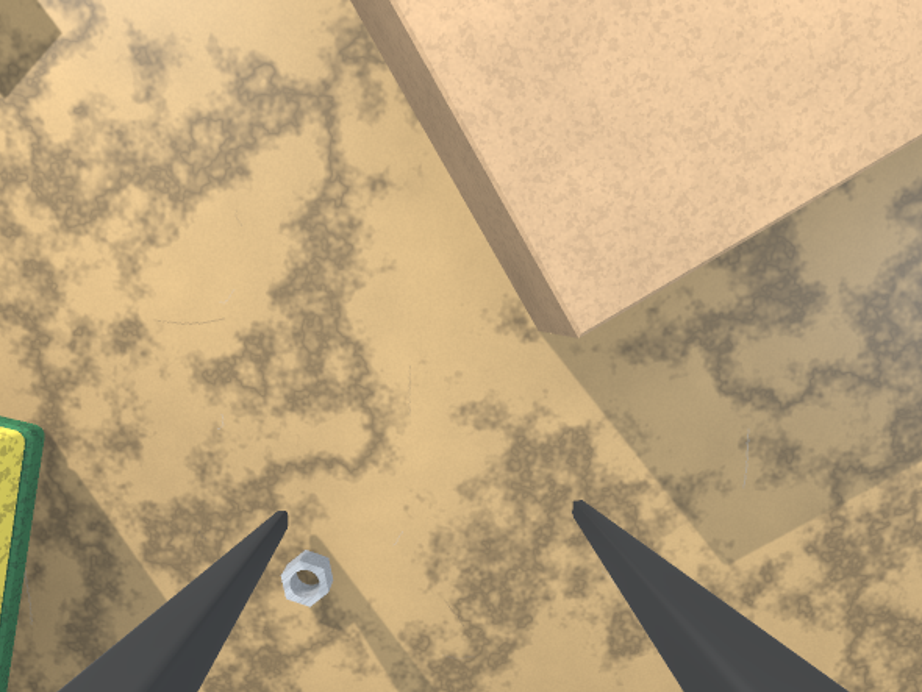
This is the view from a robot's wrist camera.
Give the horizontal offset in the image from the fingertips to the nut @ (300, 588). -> Left by 4 cm.
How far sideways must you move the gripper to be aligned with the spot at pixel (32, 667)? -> Left by 13 cm.
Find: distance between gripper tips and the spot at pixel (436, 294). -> Approximately 6 cm.
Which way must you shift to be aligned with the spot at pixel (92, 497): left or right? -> Left.
